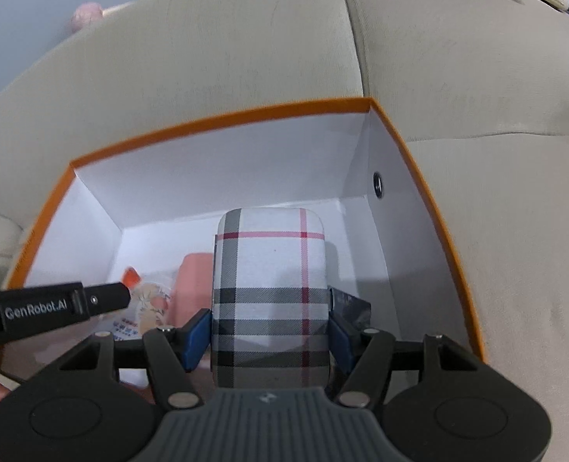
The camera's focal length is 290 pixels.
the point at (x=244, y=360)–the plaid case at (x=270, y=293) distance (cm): 3.3
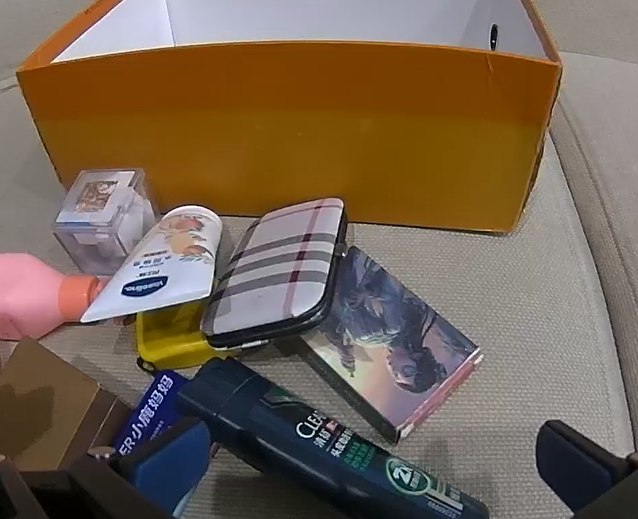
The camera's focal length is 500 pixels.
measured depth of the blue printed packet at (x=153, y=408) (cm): 21.5
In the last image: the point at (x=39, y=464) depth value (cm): 18.3
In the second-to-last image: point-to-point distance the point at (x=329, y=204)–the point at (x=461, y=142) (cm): 25.7
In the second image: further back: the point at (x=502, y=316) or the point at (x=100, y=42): point at (x=100, y=42)
